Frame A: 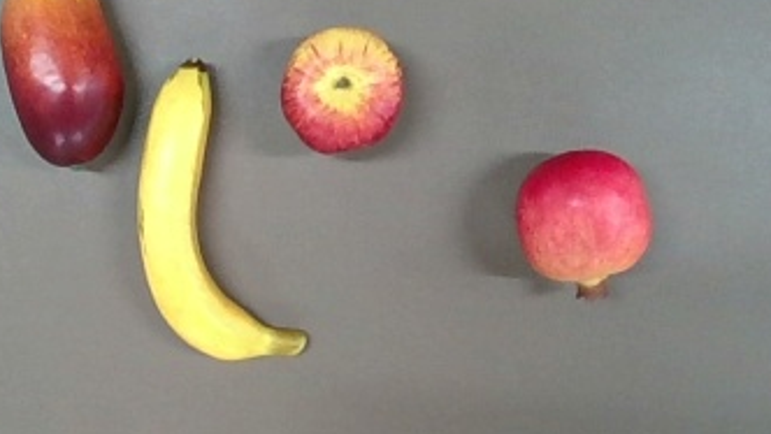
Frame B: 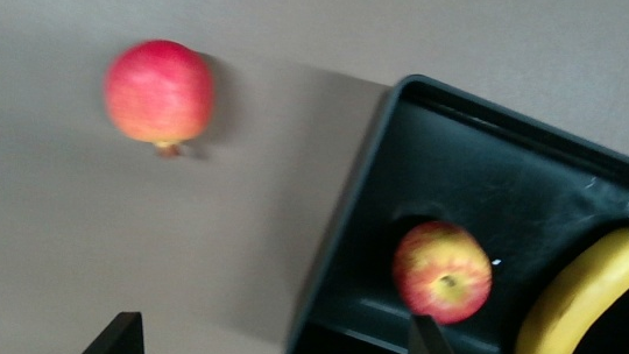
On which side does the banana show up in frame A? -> left
